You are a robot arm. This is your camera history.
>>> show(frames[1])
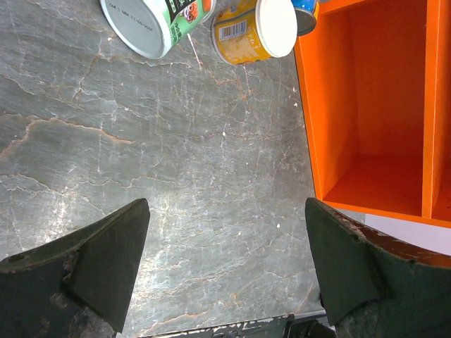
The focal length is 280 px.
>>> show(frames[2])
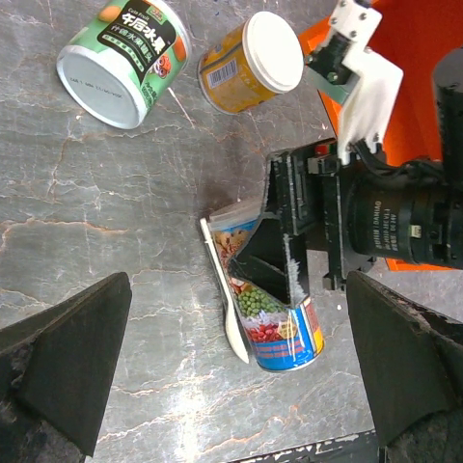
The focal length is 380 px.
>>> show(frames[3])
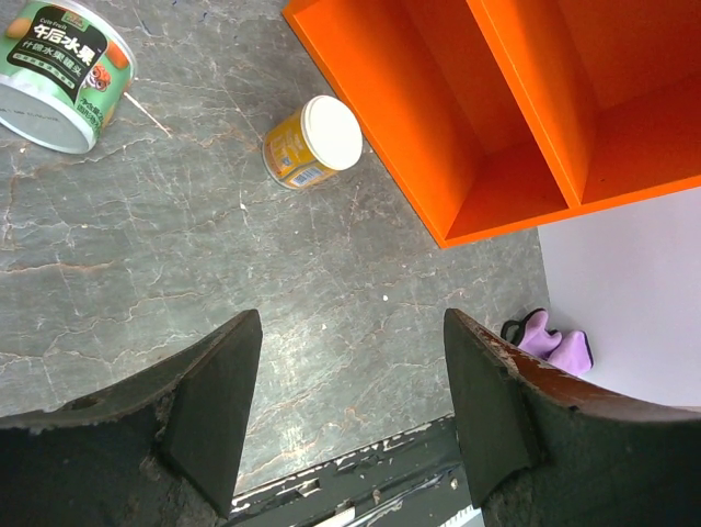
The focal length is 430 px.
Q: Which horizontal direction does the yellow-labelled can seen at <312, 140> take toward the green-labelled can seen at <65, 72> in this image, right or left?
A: left
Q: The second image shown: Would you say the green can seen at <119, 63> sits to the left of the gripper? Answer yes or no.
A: yes
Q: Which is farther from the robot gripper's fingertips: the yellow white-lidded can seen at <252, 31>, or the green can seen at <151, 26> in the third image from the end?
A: yellow white-lidded can
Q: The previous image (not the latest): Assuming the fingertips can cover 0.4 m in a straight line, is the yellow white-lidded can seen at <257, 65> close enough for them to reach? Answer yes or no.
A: yes
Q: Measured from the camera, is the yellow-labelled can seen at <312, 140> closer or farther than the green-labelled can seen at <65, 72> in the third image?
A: farther
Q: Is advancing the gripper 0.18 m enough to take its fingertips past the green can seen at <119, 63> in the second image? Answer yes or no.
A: yes
